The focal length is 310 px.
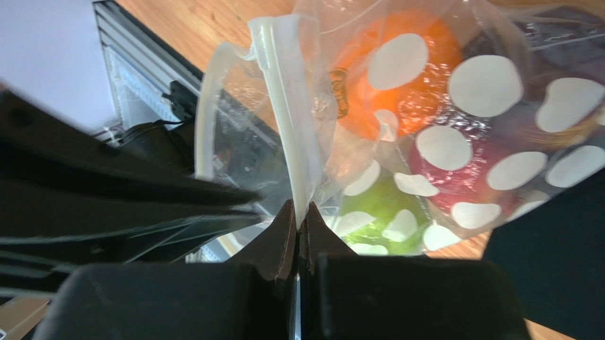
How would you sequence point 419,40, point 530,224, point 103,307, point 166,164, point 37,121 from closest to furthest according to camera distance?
1. point 103,307
2. point 37,121
3. point 419,40
4. point 530,224
5. point 166,164

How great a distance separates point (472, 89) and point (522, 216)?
0.469 ft

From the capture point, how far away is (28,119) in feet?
0.38

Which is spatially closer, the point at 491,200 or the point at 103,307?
the point at 103,307

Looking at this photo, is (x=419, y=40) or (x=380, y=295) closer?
(x=380, y=295)

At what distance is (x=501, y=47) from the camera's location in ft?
0.53

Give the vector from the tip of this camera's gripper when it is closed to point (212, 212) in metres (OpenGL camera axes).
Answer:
(-0.043, -0.005, -0.006)

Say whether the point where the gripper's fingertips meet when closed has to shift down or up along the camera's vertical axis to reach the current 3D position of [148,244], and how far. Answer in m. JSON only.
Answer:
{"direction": "down", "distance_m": 0.021}

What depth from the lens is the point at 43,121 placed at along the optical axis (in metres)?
0.12

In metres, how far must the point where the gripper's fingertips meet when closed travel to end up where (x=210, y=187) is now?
0.05

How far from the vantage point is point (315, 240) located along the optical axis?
93 millimetres

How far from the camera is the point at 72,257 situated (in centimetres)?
13.1

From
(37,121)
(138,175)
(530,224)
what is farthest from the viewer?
(530,224)

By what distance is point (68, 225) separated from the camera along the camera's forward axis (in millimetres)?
115

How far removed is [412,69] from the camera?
0.563 ft

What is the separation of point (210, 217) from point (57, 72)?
1.978 ft

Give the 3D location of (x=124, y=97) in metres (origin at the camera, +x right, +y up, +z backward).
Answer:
(-0.368, 0.152, -0.641)

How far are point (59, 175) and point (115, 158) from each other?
2.2 centimetres

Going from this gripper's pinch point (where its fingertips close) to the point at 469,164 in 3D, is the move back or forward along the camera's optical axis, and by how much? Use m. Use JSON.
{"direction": "forward", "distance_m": 0.038}

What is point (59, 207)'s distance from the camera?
11.6 centimetres

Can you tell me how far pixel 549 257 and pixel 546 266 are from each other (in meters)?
0.01

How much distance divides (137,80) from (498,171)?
23.40 inches

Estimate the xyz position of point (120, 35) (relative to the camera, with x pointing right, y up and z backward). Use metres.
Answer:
(-0.308, 0.232, -0.523)

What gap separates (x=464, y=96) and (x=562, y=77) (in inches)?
2.04

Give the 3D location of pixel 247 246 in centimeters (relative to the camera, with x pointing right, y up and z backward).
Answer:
(-1.5, -2.3, -8.9)

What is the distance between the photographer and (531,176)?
19.1cm

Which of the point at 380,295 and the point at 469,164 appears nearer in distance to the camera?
the point at 380,295
